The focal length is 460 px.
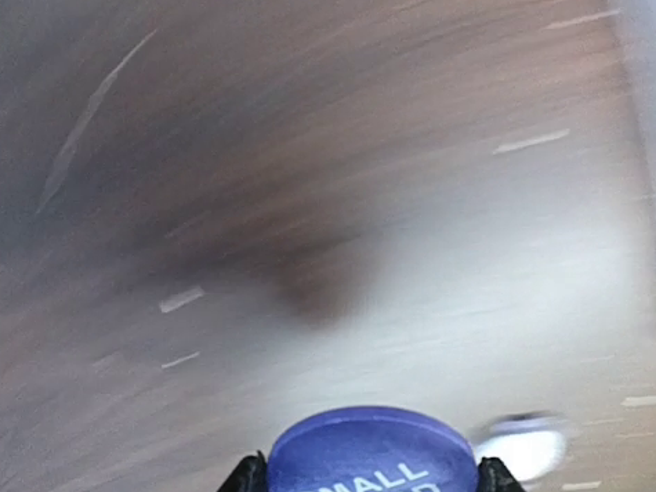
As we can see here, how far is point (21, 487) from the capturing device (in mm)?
159

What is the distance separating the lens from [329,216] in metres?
0.141

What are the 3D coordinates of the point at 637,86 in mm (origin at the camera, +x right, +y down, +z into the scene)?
(112, -59, 136)

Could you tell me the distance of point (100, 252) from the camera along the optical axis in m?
0.138

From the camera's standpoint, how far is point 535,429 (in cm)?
16.7

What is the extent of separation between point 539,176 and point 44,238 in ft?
0.543

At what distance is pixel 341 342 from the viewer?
151 mm

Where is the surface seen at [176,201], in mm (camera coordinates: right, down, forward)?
(-46, -13, 136)

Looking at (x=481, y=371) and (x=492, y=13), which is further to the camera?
(x=481, y=371)

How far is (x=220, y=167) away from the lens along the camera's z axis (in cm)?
13.5

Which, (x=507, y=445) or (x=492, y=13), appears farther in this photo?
(x=507, y=445)

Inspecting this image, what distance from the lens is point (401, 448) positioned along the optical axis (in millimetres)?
81

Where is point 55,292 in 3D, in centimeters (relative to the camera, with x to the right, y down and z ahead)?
(-9.3, 1.6, 14.0)

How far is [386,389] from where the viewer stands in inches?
6.16

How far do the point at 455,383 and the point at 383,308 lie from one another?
0.041 metres

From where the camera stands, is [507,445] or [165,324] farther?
[507,445]

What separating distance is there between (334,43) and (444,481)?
0.118m

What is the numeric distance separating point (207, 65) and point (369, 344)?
102mm

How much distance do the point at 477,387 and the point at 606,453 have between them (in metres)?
0.091

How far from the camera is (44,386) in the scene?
5.83 inches

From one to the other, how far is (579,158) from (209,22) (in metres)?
0.128
